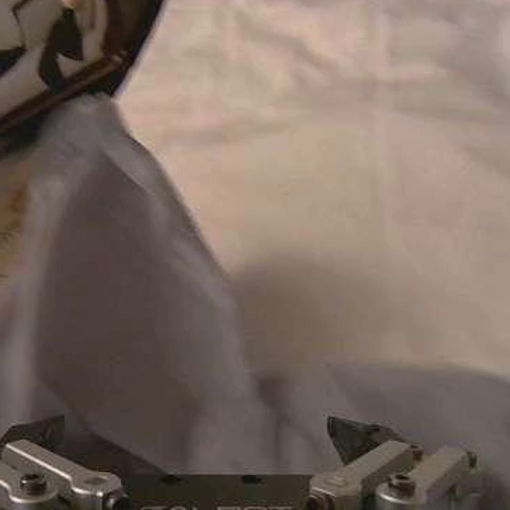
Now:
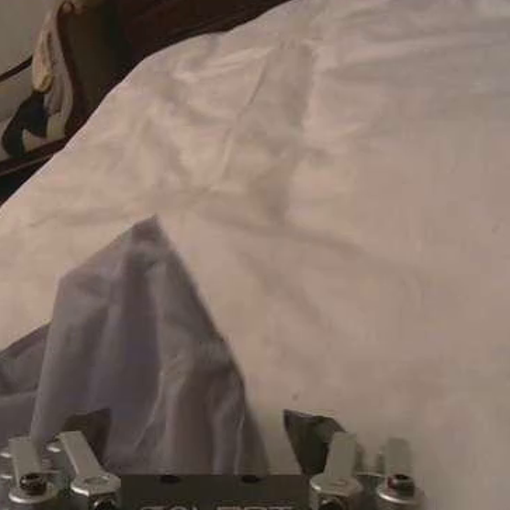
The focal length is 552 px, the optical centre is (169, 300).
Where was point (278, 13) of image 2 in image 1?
out of view
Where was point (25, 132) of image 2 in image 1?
[61, 57]
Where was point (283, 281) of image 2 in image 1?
out of view
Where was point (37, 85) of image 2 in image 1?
[66, 2]
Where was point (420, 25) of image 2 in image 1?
out of view
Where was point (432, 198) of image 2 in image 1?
out of view
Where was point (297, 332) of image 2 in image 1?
out of view
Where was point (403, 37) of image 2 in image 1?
out of view
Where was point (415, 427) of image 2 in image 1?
out of view
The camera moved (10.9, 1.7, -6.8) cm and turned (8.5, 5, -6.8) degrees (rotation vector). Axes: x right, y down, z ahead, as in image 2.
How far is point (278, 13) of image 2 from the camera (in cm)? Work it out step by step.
Same point in image 1: out of view, so can't triangulate
Depth by eye ~ 123.5 cm
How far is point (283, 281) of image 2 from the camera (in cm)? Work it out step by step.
Same point in image 1: out of view, so can't triangulate
Depth by eye ~ 39.7 cm
